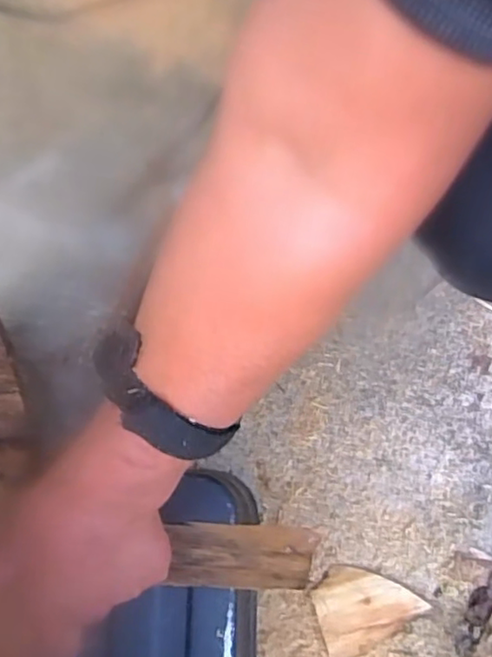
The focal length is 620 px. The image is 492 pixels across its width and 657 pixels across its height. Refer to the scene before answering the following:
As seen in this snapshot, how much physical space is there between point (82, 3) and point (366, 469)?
544mm

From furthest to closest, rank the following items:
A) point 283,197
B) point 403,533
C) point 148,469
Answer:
point 403,533 → point 148,469 → point 283,197

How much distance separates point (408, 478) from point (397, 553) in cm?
5.8

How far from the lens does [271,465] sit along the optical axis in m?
0.497

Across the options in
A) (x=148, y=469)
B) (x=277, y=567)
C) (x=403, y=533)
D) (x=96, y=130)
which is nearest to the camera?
(x=148, y=469)

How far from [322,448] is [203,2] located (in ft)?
1.561

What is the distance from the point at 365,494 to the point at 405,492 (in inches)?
1.23

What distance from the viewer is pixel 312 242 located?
22.3cm

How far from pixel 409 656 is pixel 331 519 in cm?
11.1

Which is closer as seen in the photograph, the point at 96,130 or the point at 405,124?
the point at 405,124

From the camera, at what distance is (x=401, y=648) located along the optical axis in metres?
0.437

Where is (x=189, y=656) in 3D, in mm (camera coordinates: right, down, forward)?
(-36, 207, 385)

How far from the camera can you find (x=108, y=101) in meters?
0.631

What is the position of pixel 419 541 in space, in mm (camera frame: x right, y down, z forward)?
(133, 163, 464)

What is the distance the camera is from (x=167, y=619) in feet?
1.297

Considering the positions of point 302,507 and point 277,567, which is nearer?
point 277,567

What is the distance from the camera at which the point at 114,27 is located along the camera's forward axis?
66.1 centimetres

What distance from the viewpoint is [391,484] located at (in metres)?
0.480

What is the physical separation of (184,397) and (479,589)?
0.304 meters

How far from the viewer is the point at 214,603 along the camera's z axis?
0.394 m

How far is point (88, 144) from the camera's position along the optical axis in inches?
24.32

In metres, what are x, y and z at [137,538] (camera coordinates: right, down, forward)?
(-0.060, 0.116, 0.343)

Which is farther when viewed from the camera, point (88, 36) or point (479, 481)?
point (88, 36)
